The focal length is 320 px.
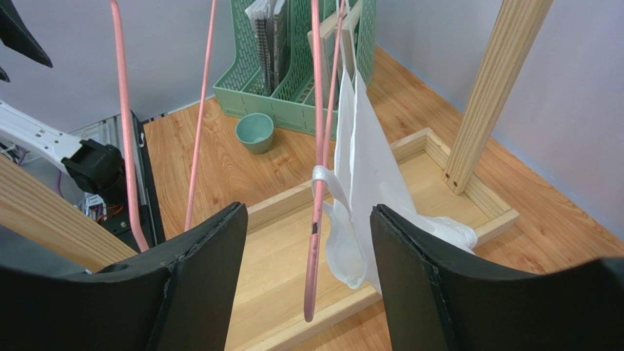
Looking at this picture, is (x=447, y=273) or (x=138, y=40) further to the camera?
(x=138, y=40)

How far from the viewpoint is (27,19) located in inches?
26.37

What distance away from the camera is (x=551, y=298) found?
4.2cm

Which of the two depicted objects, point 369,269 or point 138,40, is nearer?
point 369,269

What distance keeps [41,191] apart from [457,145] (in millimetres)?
554

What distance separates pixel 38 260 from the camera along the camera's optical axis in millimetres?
619

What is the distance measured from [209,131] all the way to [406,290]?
30.39 inches

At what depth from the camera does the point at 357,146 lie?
33.0 centimetres

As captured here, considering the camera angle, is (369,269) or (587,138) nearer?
(369,269)

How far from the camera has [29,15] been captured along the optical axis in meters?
0.667

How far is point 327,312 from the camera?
451mm

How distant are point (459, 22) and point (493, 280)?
737 mm

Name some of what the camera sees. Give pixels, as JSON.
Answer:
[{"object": "pink hanger", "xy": [316, 220]}]

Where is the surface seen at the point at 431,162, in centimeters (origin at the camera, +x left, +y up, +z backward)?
(-25.4, 2.4, -64.6)

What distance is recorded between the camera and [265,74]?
72.2 centimetres

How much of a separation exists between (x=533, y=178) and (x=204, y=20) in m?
0.834

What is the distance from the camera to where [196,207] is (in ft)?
2.159

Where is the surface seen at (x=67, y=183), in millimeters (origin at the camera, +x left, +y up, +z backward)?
(570, -20, -736)
